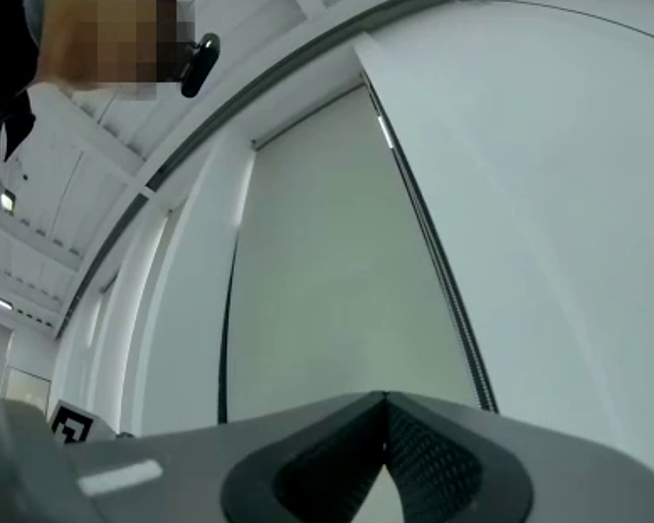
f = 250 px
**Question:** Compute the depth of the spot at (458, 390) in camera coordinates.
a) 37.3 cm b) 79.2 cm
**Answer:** a

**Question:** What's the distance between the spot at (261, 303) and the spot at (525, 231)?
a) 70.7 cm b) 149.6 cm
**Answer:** a

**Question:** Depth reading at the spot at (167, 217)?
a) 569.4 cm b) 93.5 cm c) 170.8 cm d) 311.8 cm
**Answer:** c

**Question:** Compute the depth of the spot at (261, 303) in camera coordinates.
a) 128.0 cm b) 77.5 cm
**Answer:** b

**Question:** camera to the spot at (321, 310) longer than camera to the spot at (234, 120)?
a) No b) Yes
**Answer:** a

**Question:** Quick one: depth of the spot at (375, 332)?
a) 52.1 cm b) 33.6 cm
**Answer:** a

